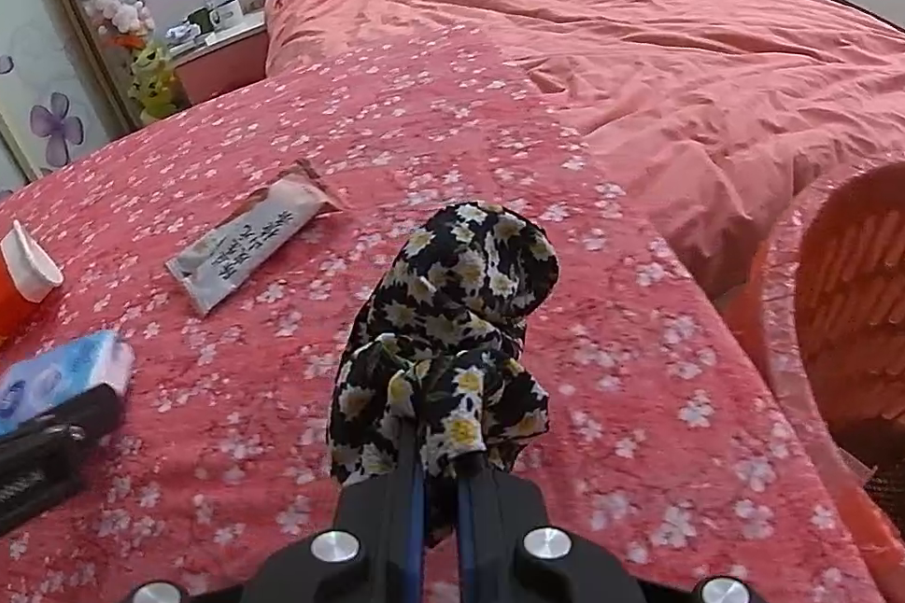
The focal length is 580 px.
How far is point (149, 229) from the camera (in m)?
0.33
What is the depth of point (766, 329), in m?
0.19
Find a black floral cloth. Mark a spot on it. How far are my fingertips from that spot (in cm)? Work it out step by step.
Where the fingertips would meet: pixel (445, 455), depth ≈ 12.9 cm
Black floral cloth: pixel (454, 332), depth ≈ 12.6 cm
Forward = object depth - fingertip depth = 12.6 - 12.9 = -0.3 cm
Right of the fingertips ≈ 0.2 cm
Down from the fingertips ≈ -2.9 cm
Distance = √(forward² + right² + down²) = √((-0.3)² + 0.2² + (-2.9)²) = 2.9 cm
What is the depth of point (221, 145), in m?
0.39
